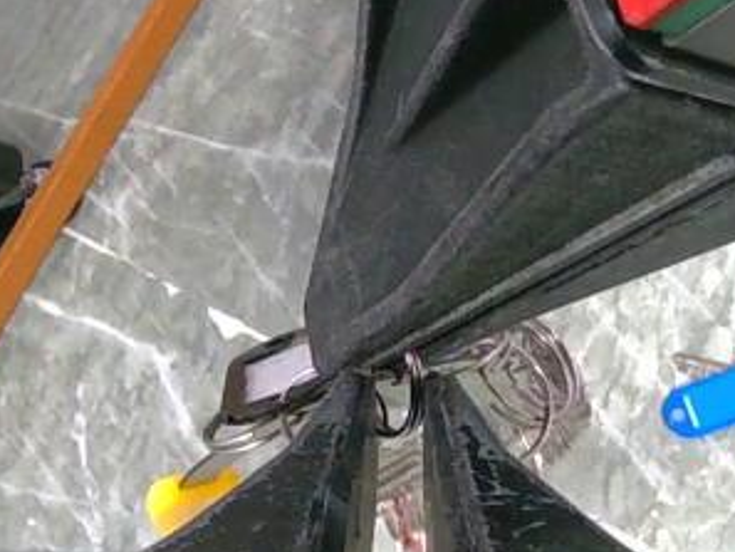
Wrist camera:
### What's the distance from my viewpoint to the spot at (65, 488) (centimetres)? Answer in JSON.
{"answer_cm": 48.3}

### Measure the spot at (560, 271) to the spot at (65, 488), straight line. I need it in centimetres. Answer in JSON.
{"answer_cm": 41.6}

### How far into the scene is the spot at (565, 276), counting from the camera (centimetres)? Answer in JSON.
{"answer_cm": 12.0}

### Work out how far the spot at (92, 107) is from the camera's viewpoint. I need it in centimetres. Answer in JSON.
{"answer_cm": 50.7}

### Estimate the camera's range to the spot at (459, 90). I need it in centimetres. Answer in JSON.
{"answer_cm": 11.3}

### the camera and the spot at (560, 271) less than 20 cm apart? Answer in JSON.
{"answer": true}

